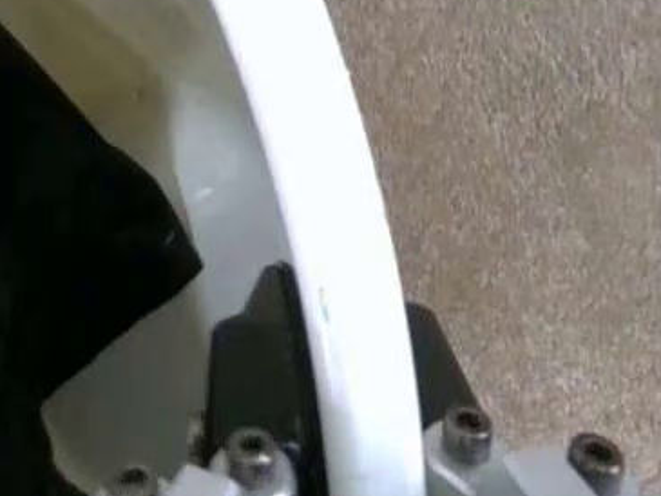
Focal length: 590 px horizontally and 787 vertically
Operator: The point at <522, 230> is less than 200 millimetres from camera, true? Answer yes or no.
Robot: No.
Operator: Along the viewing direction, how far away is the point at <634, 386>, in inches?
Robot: 13.1 inches.
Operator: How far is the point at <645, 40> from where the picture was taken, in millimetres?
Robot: 337 millimetres.
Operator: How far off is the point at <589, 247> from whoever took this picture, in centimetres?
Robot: 33.6 centimetres.
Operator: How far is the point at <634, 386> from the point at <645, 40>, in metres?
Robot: 0.135 metres.
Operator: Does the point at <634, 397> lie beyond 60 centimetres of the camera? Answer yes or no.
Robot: No.
